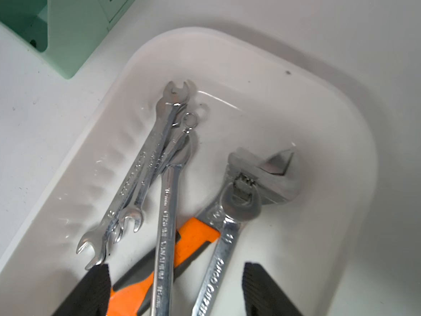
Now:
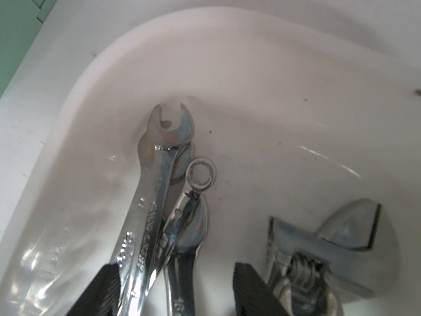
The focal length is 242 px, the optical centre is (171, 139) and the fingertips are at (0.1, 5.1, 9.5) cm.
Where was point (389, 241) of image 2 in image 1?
[295, 171]
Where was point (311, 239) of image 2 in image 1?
[250, 166]
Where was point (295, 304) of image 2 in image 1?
[236, 200]
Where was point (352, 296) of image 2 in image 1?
[270, 200]
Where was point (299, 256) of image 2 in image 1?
[241, 175]
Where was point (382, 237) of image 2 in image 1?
[292, 169]
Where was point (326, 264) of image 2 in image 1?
[257, 180]
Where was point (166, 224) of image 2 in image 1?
[165, 149]
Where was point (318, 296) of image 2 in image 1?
[251, 200]
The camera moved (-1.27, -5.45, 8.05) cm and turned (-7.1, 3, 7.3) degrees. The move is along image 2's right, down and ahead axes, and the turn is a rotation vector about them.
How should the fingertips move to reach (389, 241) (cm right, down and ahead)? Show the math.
Same point in image 1: (295, 171)
Lens distortion: small
With the camera's turn undone = (295, 171) rotated by (7.1, -3, -7.3) degrees = (280, 126)
Parallax in y = 126 − 241 = -115 px
Pixels from centre = 126 − 139 = -13 px
Depth = (focal length × move down − pixels from centre × move ahead) / parallax = (242 × (-5.45) − (-13) × 8.05) / (-115) = (-1318.9 − (-104.65)) / (-115) = -1214.25 / (-115) = 10.6 cm
Right of the camera ≈ 9.6 cm
Down from the camera ≈ 4.2 cm
From the fingertips = (right, down, depth) − fingertips = (9.6, 4.2, 10.6) − (0.1, 5.1, 9.5) = (9.5, -0.9, 1.1) cm
Between the fingers? no
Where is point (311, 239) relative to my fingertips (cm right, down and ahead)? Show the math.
Same point in image 1: (250, 166)
Lens distortion: small
With the camera's turn undone = (250, 166) rotated by (7.1, -3, -7.3) degrees = (237, 127)
Parallax in y = 127 − 239 = -112 px
Pixels from centre = 127 − 139 = -12 px
Depth = (focal length × move down − pixels from centre × move ahead) / parallax = (242 × (-5.45) − (-12) × 8.05) / (-112) = (-1318.9 − (-96.6)) / (-112) = -1222.3 / (-112) = 10.9 cm
Right of the camera ≈ 6.3 cm
Down from the camera ≈ 4.2 cm
From the fingertips = (right, down, depth) − fingertips = (6.3, 4.2, 10.9) − (0.1, 5.1, 9.5) = (6.2, -0.9, 1.4) cm
Between the fingers? no
